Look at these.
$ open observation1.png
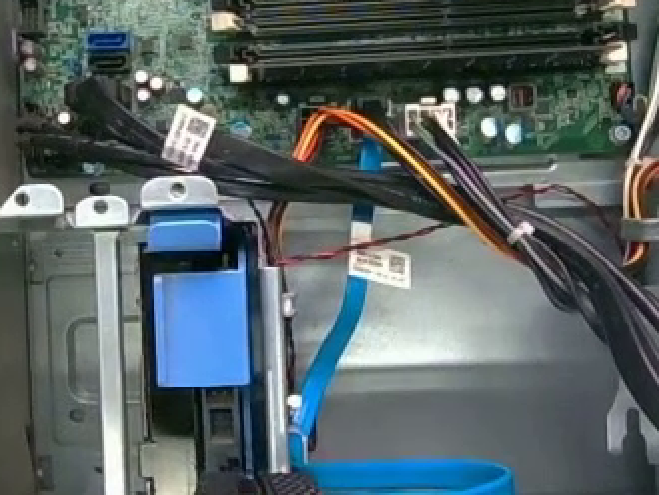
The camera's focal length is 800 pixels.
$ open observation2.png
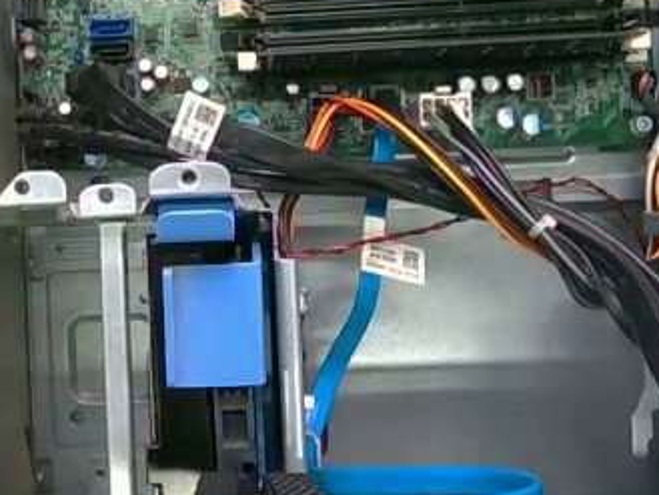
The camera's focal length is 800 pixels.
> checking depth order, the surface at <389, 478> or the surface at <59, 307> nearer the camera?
The surface at <389, 478>.
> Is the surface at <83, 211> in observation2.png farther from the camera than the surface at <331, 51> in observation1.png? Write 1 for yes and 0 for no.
0
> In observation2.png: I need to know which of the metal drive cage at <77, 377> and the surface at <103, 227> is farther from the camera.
The metal drive cage at <77, 377>.
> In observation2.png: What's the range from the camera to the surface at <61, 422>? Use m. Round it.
0.32 m.
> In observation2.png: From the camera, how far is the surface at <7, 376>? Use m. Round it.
0.28 m.
